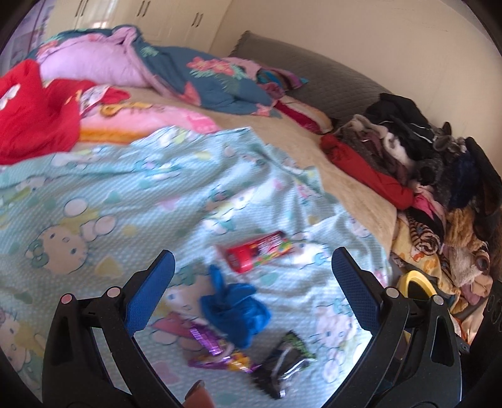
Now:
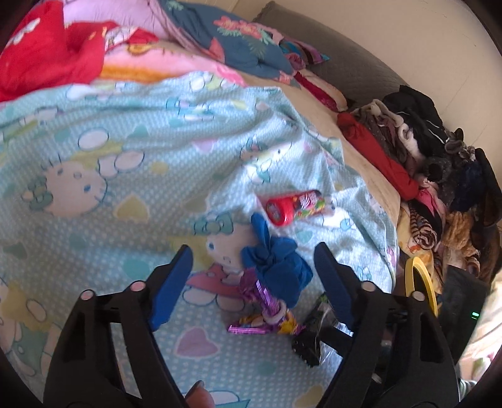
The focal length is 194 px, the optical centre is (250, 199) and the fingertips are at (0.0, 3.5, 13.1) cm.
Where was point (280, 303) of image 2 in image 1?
[227, 346]
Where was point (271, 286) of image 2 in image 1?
[225, 330]
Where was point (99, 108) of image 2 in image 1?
[79, 175]
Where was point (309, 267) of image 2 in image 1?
[267, 311]
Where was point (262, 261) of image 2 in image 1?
[217, 308]
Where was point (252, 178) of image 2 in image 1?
[214, 230]
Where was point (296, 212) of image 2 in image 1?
[255, 258]
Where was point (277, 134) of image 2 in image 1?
[245, 178]
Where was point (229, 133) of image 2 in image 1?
[193, 187]
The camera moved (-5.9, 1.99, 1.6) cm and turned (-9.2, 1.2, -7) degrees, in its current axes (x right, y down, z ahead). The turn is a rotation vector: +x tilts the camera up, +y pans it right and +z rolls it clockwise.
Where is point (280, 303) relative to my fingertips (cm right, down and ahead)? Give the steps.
In image 1: (227, 346)
Lens distortion: too large to triangulate
Estimated depth ≈ 12.6 cm
Right of the camera ≈ 2.2 cm
Down from the camera ≈ 7.6 cm
From the fingertips = (right, down, depth) - fingertips = (2.2, 7.6, 12.6) - (0.0, 3.5, 13.1) = (2.2, 4.1, -0.5) cm
Would the fingertips close on that exact spot? no
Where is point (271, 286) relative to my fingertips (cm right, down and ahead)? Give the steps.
In image 1: (225, 330)
Lens distortion: too large to triangulate
Estimated depth ≈ 15.6 cm
Right of the camera ≈ 1.8 cm
Down from the camera ≈ 7.5 cm
From the fingertips = (right, down, depth) - fingertips = (1.8, 7.5, 15.6) - (0.0, 3.5, 13.1) = (1.8, 4.0, 2.5) cm
Would the fingertips close on that exact spot? no
